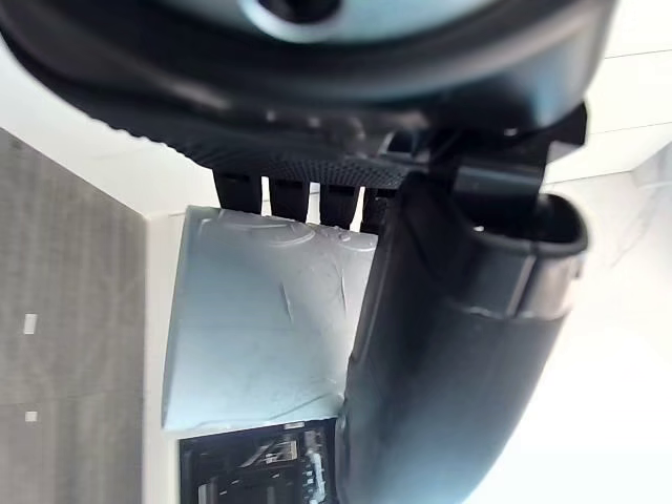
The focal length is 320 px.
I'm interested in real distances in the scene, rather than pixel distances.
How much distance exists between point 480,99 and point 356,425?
7.2 centimetres

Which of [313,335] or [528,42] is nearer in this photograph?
[528,42]

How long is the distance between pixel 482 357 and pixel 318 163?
0.182ft

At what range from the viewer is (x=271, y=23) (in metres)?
0.04

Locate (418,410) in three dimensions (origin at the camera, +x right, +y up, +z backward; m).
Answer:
(0.013, -0.028, -0.062)

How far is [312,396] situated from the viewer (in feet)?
0.32

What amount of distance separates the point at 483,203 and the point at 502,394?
0.04 m

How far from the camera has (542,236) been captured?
0.06m

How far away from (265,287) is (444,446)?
6.6 cm

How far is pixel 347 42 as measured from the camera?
0.04m

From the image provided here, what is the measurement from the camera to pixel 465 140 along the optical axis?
0.06m

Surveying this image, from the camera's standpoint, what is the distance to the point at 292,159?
0.243 feet

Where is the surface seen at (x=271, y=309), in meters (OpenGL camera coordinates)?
(-0.025, -0.014, -0.100)

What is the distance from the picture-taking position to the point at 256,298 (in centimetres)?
10.0

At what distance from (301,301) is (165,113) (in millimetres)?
63

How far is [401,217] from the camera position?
62mm

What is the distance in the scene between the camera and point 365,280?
0.11 meters

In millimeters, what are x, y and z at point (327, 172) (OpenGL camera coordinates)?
(-7, 26, -92)

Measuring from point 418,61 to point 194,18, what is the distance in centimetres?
3.2

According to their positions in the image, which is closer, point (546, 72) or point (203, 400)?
point (546, 72)
